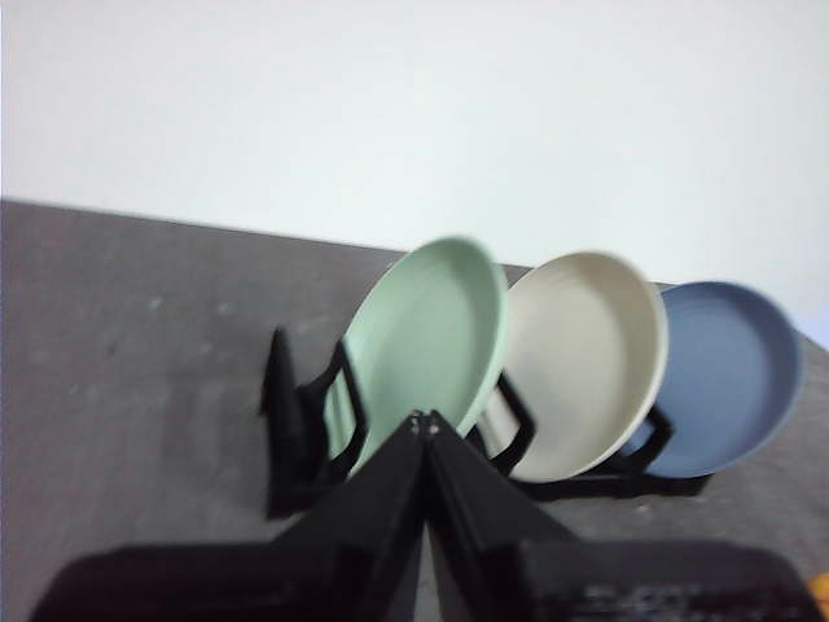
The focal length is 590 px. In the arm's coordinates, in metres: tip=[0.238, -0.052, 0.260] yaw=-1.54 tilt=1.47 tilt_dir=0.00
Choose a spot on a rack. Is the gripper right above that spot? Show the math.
Rack: at (305, 434)
Spot straight below the gripper: below the picture
Offset right in the picture ~ -0.034 m
Offset up in the picture ~ 0.267 m
Picture right, in the arm's axes = (cos(yaw), sin(yaw)) = (cos(-1.54), sin(-1.54)) = (0.031, -1.000)
Picture up, in the arm's axes = (-sin(yaw), cos(yaw)) = (1.000, 0.031)
Move = offset right * picture right + offset up * picture up = -0.034 * (0.031, -1.000) + 0.267 * (1.000, 0.031) = (0.266, 0.042) m
Goal = tip + move = (0.238, -0.052) + (0.266, 0.042) = (0.504, -0.010) m
Distance to move = sqrt(0.266**2 + 0.042**2) = 0.269 m
Lined up (within 0.02 m)? 0.269 >= 0.02, so no
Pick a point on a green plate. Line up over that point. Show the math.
Green plate: at (428, 329)
Spot straight below the gripper: below the picture
Offset right in the picture ~ 0.041 m
Offset up in the picture ~ 0.322 m
Picture right, in the arm's axes = (cos(yaw), sin(yaw)) = (cos(-1.54), sin(-1.54)) = (0.031, -1.000)
Picture up, in the arm's axes = (-sin(yaw), cos(yaw)) = (1.000, 0.031)
Move = offset right * picture right + offset up * picture up = 0.041 * (0.031, -1.000) + 0.322 * (1.000, 0.031) = (0.323, -0.031) m
Goal = tip + move = (0.238, -0.052) + (0.323, -0.031) = (0.561, -0.083) m
Distance to move = sqrt(0.323**2 + (-0.031)**2) = 0.324 m
Lined up before the move (within 0.02 m)? 0.324 >= 0.02, so no
